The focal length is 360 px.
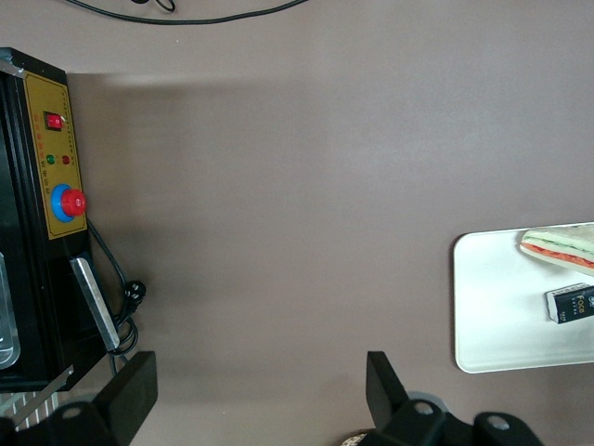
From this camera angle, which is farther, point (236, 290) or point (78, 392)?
point (78, 392)

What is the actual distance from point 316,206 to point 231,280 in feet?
0.60

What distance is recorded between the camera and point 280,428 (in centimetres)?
63.9

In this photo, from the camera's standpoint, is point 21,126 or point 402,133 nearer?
point 21,126

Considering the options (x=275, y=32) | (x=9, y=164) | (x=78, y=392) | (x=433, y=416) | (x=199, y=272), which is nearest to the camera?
(x=433, y=416)

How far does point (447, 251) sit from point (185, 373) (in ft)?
1.61

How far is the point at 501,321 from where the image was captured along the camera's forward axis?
2.023 ft

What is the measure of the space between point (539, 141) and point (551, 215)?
123 mm

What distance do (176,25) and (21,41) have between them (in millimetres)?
225

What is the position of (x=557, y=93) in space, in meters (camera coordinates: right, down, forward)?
(0.407, -0.212, 0.566)

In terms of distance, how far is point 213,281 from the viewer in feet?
1.94

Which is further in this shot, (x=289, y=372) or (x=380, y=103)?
(x=289, y=372)

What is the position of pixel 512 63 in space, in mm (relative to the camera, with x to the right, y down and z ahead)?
(331, -255, 555)

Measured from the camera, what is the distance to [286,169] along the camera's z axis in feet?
1.86

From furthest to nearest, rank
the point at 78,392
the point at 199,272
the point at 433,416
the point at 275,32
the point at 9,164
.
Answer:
the point at 78,392, the point at 199,272, the point at 275,32, the point at 9,164, the point at 433,416

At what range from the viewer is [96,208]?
1.841 ft

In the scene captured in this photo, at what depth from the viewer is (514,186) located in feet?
1.91

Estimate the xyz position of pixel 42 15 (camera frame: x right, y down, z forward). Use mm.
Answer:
(-372, -307, 520)

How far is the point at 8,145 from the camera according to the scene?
1.342 ft

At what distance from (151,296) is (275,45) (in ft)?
1.46

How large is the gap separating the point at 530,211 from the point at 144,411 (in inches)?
25.29

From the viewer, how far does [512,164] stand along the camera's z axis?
57.8cm

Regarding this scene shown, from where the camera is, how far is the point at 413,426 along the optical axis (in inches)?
3.47
